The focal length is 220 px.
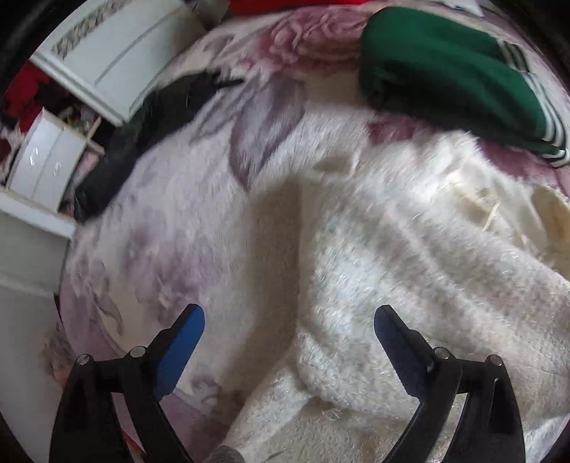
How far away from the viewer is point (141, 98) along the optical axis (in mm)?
851

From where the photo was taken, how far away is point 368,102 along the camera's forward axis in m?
0.245

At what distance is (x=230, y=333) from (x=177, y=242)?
13.9 centimetres

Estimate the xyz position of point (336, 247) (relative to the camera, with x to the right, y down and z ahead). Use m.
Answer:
(0.039, 0.011, 0.162)

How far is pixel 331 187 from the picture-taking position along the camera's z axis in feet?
0.584

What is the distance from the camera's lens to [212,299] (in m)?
0.223

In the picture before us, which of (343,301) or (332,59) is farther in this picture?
(332,59)

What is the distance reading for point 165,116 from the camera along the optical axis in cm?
34.1

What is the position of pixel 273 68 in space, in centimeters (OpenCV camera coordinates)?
(-2.2, -30.9, 33.8)

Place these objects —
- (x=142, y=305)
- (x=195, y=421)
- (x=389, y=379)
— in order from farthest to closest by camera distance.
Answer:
(x=142, y=305) → (x=195, y=421) → (x=389, y=379)

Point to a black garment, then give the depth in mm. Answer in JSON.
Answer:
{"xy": [141, 134], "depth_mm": 345}

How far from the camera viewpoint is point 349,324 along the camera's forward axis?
14.8cm

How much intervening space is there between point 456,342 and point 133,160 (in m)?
0.550

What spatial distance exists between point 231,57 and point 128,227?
46.2cm

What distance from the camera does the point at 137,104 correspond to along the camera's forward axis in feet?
2.803

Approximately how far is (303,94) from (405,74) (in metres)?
0.153

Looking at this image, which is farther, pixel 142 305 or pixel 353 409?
pixel 142 305

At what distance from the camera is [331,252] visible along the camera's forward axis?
0.533ft
